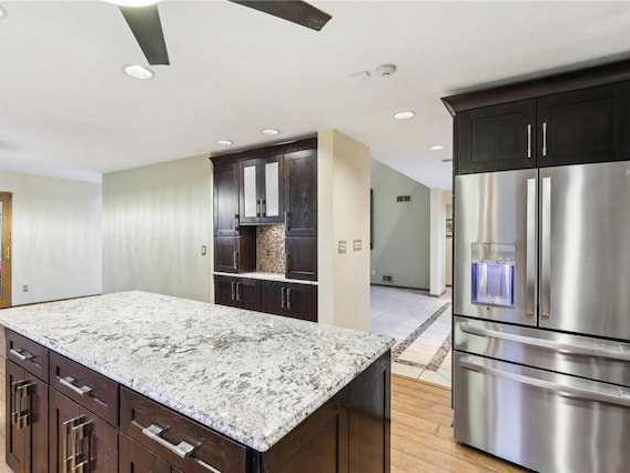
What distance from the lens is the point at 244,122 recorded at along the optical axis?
3.11m

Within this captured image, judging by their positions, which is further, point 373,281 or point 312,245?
point 373,281

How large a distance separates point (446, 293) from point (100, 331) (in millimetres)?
7477

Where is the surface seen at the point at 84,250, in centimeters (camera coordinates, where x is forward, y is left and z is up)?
(678, 482, -29)

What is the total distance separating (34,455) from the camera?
1.63 metres

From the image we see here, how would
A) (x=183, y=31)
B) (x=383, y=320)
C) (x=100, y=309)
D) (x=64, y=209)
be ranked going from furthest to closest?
(x=64, y=209) > (x=383, y=320) > (x=100, y=309) > (x=183, y=31)

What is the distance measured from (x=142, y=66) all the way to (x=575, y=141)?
8.60 feet

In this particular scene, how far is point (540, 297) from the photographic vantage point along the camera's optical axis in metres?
2.06

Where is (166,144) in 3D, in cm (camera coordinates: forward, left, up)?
(389, 176, 108)

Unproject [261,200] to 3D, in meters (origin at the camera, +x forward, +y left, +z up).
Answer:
(3.90, 0.64, 0.42)

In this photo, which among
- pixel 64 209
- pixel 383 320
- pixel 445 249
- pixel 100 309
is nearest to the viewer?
pixel 100 309

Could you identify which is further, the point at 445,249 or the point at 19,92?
the point at 445,249

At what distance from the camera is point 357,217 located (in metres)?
3.82

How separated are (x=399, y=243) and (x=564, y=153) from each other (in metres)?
6.64

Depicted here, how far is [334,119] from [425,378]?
260 centimetres

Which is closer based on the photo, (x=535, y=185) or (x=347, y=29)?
(x=347, y=29)

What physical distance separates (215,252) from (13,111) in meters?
2.37

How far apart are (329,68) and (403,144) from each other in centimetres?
209

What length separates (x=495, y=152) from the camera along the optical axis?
87.3 inches

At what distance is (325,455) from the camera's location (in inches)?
43.7

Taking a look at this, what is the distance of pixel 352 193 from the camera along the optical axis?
3.71 meters

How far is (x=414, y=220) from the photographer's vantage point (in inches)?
331

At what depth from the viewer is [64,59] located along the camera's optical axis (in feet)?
6.28
